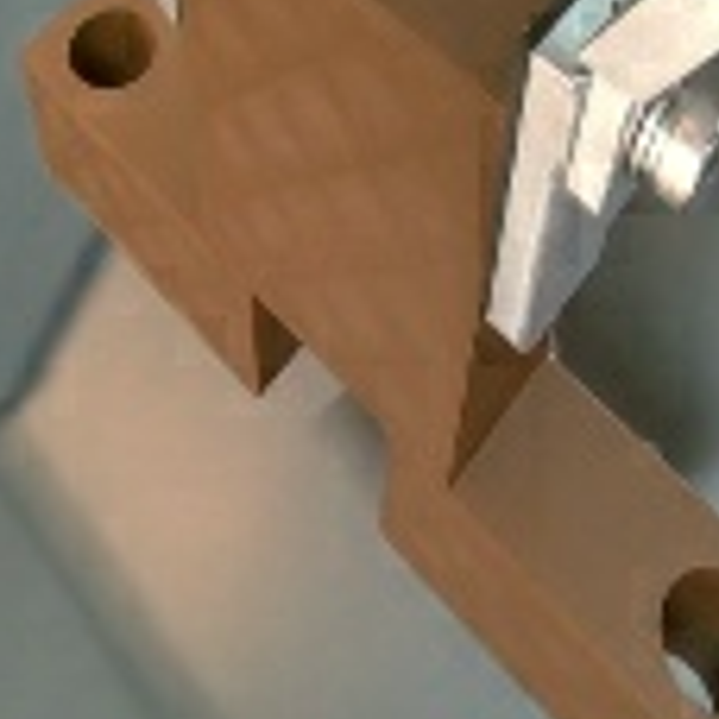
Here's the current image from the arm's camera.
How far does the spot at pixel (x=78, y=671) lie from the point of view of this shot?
about 0.48 m

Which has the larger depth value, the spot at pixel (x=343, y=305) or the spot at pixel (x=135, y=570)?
the spot at pixel (x=135, y=570)

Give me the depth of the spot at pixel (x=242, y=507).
about 0.47 m

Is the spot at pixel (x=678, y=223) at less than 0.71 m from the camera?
yes

